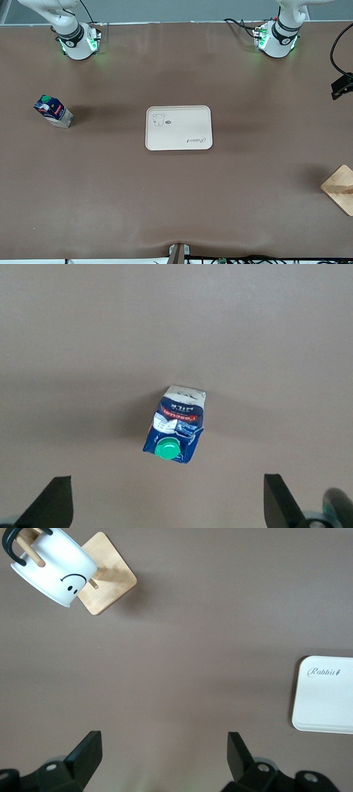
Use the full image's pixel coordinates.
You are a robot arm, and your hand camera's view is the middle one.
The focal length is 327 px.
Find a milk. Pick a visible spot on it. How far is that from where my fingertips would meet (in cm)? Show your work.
Where the fingertips would meet: at (167, 480), depth ≈ 16.4 cm
Milk: at (178, 424), depth ≈ 45.2 cm
Forward = object depth − fingertip depth = 45.2 − 16.4 = 28.8 cm
Right of the fingertips ≈ -0.4 cm
Down from the fingertips ≈ 2.6 cm
Total distance = √(forward² + right² + down²) = √(28.8² + (-0.4)² + 2.6²) = 28.9 cm
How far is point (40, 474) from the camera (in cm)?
66.9
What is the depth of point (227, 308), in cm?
62.8
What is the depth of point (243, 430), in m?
0.658
